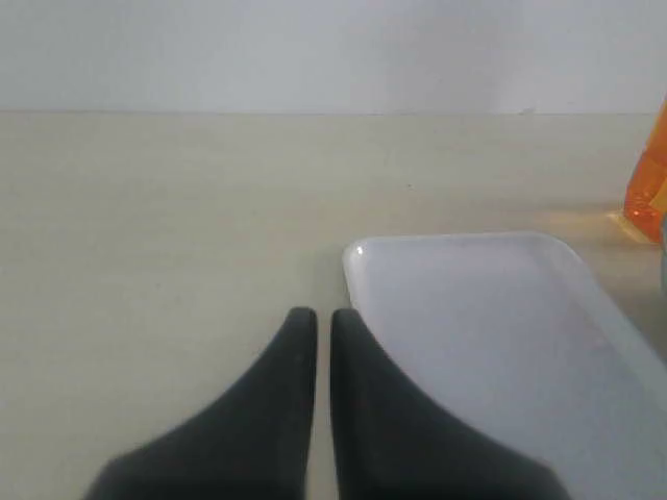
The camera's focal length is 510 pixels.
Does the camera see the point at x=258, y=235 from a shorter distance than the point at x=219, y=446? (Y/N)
N.
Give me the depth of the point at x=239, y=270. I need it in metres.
0.423
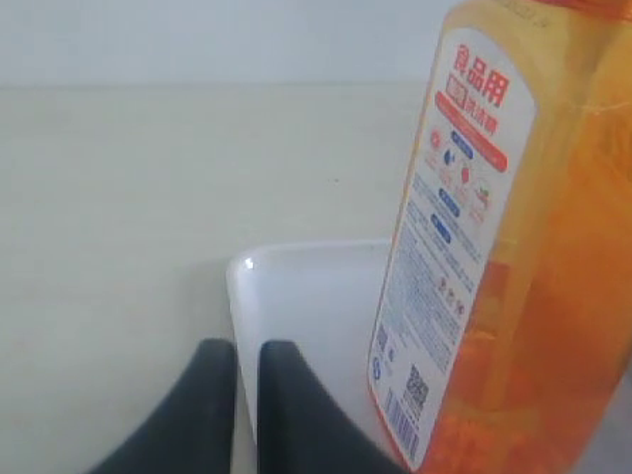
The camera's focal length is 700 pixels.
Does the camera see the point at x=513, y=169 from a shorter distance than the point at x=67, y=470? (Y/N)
Y.
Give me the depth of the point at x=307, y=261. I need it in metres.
0.458
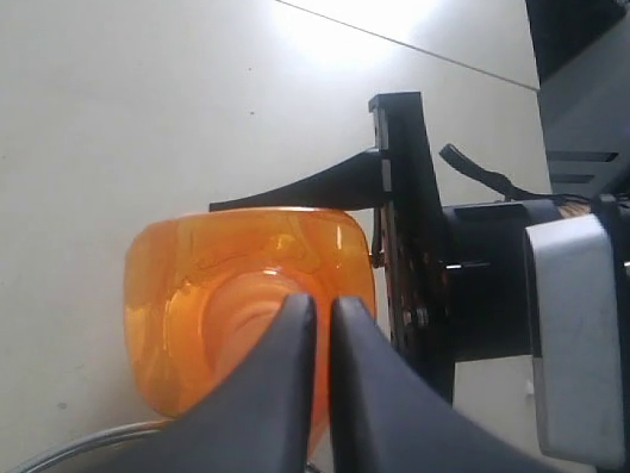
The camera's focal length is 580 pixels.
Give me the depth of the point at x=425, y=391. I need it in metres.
0.082
